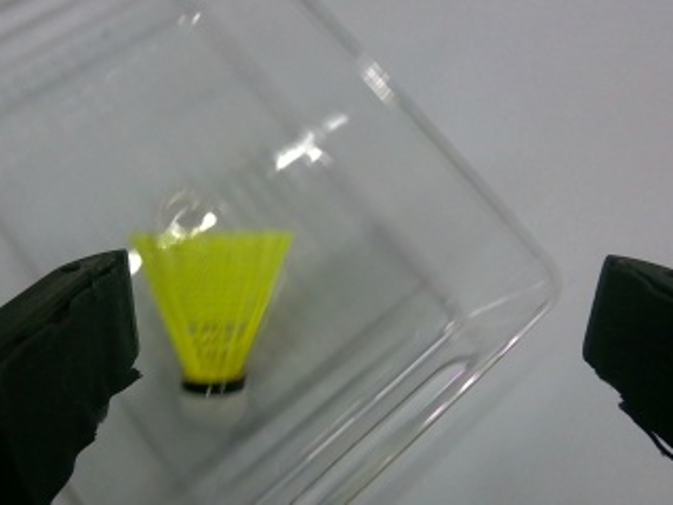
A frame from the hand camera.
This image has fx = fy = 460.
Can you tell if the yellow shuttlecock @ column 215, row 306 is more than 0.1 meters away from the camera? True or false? true
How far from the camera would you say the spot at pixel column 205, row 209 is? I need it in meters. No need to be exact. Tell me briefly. Roughly 0.22 meters.
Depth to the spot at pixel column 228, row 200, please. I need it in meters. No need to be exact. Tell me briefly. Close to 0.22 meters.
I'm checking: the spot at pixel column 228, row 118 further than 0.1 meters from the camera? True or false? true
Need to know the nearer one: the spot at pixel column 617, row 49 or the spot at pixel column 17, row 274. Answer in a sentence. I'd say the spot at pixel column 17, row 274.
